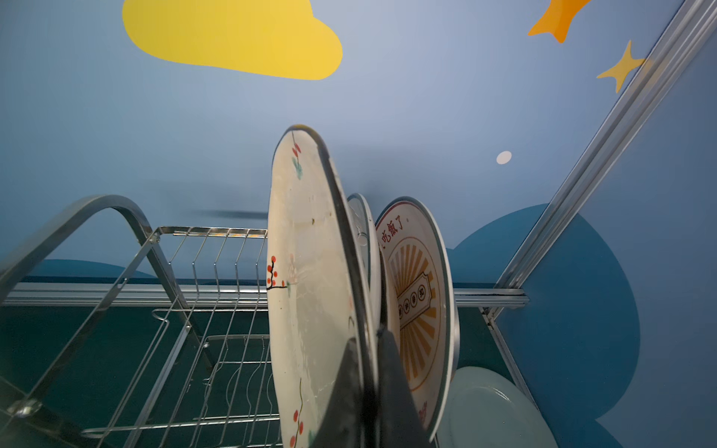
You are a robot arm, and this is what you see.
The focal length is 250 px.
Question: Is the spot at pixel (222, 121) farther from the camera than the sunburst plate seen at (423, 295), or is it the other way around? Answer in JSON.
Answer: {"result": "spot at pixel (222, 121)"}

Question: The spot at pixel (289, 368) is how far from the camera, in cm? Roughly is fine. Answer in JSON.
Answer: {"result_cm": 20}

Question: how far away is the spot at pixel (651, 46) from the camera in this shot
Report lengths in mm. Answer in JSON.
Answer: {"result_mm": 369}

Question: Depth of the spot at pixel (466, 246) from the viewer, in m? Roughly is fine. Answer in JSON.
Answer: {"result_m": 0.58}

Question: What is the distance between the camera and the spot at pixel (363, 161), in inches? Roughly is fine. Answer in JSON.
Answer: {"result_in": 17}

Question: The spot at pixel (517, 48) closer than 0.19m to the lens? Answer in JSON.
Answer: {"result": false}

